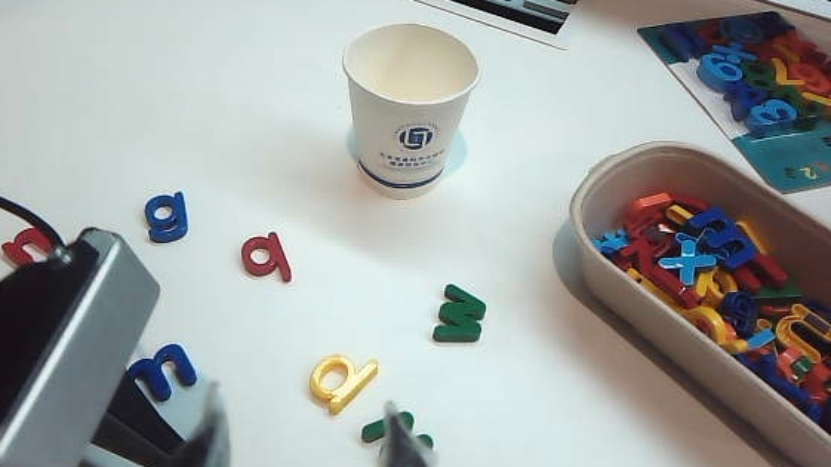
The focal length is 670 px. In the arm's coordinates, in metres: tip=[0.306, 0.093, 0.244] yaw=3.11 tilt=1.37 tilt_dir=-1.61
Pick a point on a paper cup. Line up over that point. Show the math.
Paper cup: at (412, 111)
Where the gripper would land: below the picture
Gap right in the picture: about 0.034 m
Gap up in the picture: about 0.228 m
Picture right, in the arm's axes = (cos(yaw), sin(yaw)) = (cos(3.11), sin(3.11)) = (-1.000, 0.032)
Picture up, in the arm's axes = (-sin(yaw), cos(yaw)) = (-0.032, -1.000)
Move = gap right * picture right + gap up * picture up = 0.034 * (-1.000, 0.032) + 0.228 * (-0.032, -1.000) = (-0.041, -0.227) m
Goal = tip + move = (0.306, 0.093) + (-0.041, -0.227) = (0.265, -0.134) m
Distance to move = sqrt((-0.041)^2 + (-0.227)^2) = 0.231 m
Already lined up (within 0.02 m)? 0.231 >= 0.02, so no
